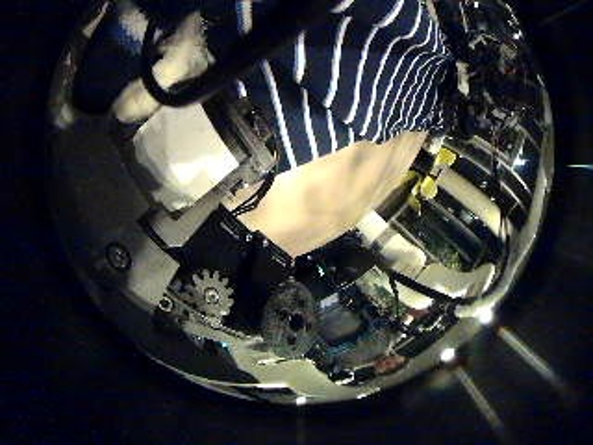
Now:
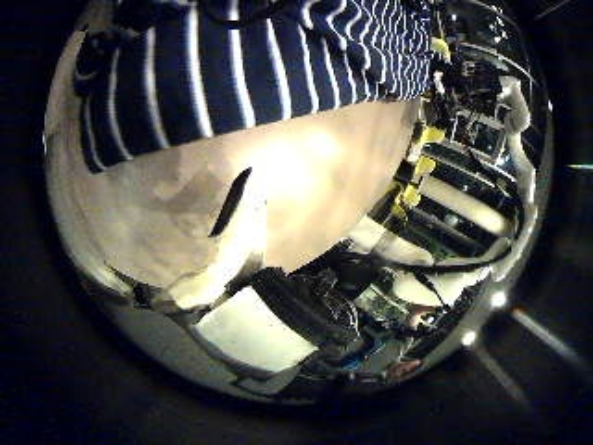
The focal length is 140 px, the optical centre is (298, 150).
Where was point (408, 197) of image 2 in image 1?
[426, 188]
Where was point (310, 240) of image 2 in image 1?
[321, 231]
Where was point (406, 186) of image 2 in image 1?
[425, 177]
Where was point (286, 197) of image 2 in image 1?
[304, 207]
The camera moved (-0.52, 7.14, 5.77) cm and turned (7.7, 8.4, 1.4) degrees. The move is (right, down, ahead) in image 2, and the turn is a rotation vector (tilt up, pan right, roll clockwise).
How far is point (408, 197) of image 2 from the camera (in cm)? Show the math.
Same point in image 1: (426, 188)
Lens distortion: too large to triangulate
Depth by eye ≈ 264.9 cm
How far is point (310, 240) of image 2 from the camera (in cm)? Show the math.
Same point in image 1: (321, 231)
Lens distortion: too large to triangulate
Depth by eye ≈ 21.5 cm
